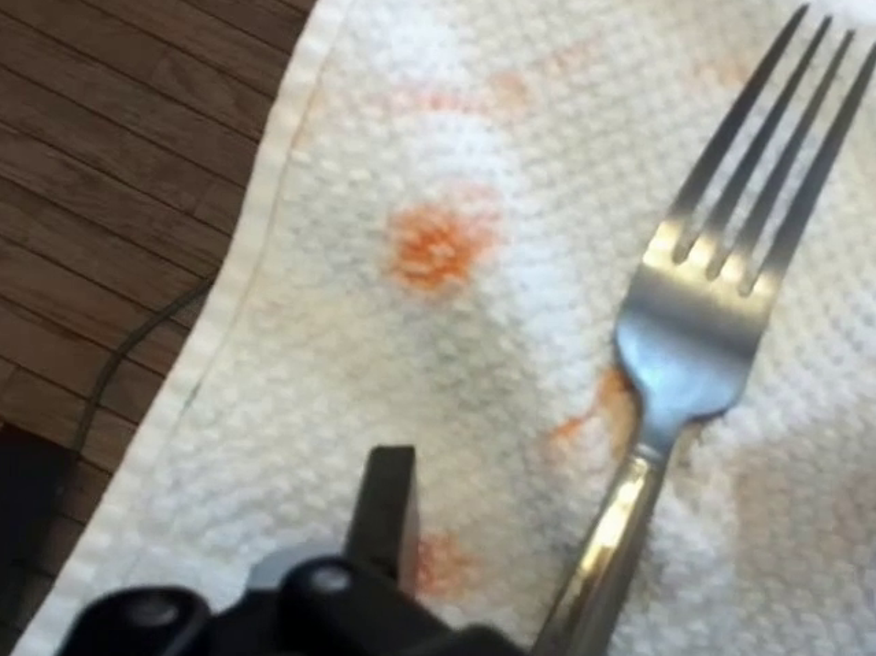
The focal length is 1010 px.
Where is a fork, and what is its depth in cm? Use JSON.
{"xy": [697, 306], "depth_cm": 18.7}
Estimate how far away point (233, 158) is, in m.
1.178
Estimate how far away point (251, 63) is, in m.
1.208
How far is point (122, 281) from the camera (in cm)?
112.2
